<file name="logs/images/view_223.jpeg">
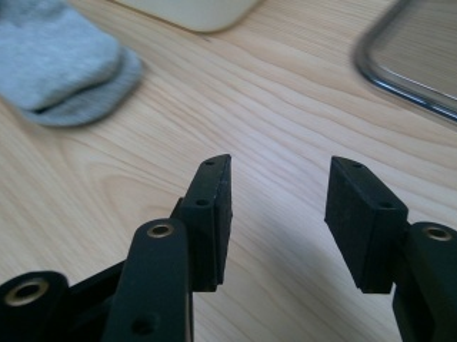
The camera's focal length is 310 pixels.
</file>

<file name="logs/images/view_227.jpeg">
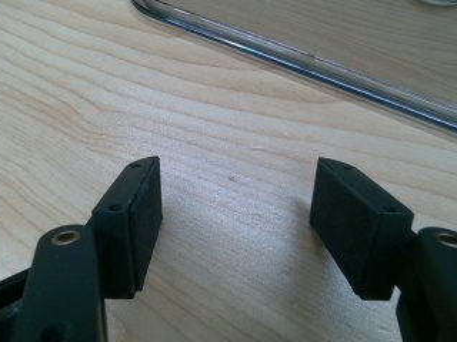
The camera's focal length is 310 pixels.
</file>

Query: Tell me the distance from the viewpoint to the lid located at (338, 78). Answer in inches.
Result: 5.6in
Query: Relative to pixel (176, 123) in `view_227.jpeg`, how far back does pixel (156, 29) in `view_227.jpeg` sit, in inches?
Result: 1.1in
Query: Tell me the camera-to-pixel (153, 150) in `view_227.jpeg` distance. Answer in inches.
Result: 4.7in
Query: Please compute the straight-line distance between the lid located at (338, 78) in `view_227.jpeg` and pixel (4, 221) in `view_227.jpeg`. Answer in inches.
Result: 5.7in
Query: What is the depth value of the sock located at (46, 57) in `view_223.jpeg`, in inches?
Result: 7.7in
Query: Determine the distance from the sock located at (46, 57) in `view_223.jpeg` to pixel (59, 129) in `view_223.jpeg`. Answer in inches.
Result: 1.9in
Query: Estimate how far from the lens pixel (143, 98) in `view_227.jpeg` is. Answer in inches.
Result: 5.2in
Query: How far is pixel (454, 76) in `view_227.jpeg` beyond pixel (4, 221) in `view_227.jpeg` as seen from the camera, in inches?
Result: 1.7in
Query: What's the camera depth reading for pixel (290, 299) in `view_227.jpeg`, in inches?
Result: 3.7in
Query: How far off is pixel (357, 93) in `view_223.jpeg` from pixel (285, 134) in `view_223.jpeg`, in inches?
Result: 1.9in
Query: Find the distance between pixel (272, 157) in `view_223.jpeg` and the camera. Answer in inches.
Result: 5.9in
